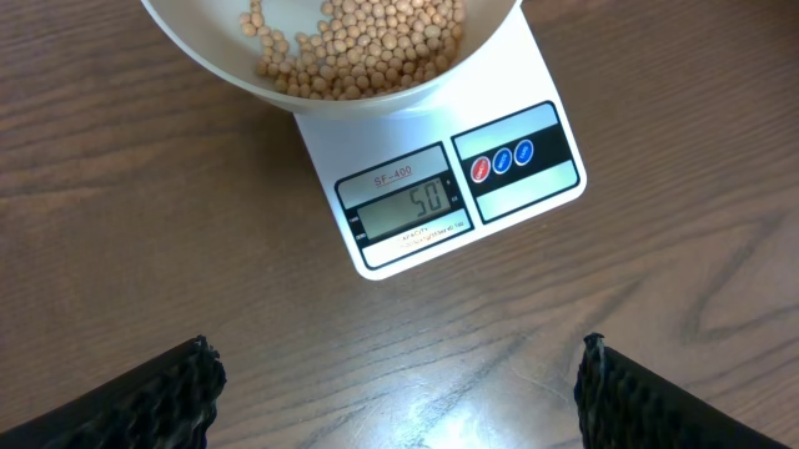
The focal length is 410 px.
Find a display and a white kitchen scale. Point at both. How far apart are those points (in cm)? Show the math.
Display: at (417, 203), depth ~ 23.9 cm
White kitchen scale: at (440, 172), depth ~ 24.0 cm
Gap across the image ~ 2.3 cm
Depth gap = 24.0 - 23.9 = 0.1 cm
Total distance = sqrt(gap across the image**2 + depth gap**2) = sqrt(2.3**2 + 0.1**2) = 2.3 cm
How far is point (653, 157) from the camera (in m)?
0.27
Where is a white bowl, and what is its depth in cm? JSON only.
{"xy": [190, 24], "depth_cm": 17.6}
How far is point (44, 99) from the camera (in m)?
0.24
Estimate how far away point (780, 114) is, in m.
0.28
